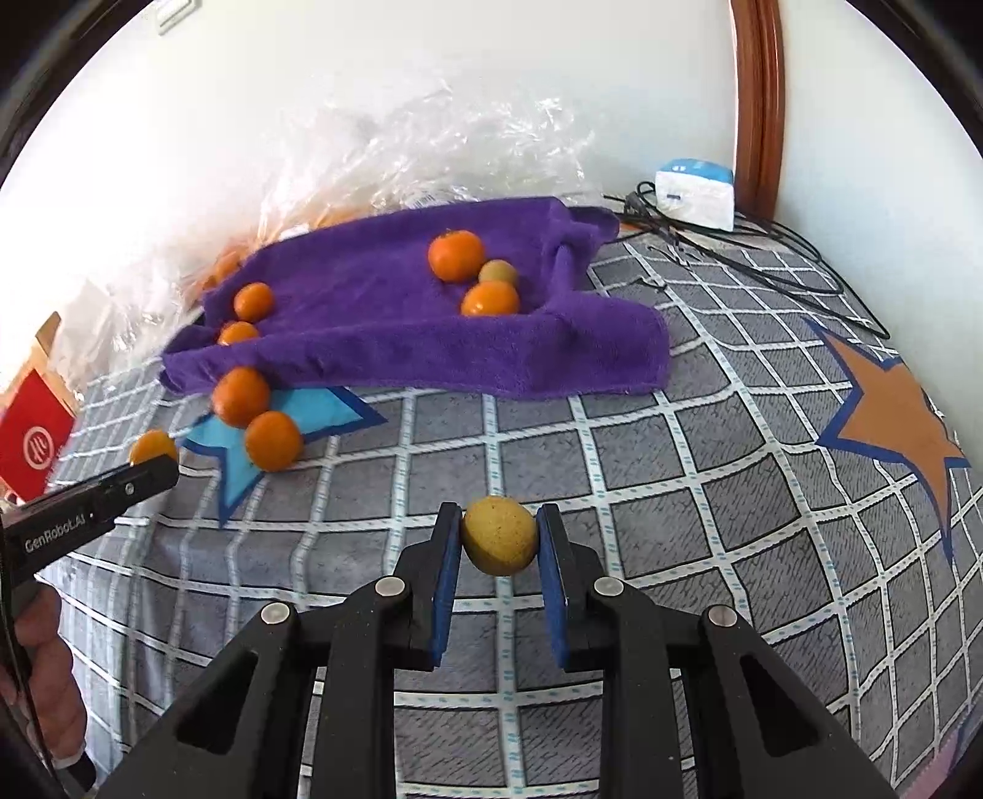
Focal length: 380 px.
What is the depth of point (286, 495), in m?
0.166
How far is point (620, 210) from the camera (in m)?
0.367
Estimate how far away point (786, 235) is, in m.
0.337
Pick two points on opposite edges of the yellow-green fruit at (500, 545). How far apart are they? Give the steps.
Actual span ≈ 2.4 cm
Edges: (500, 496), (500, 575)
Span in pixels = 575 − 496 = 79 px
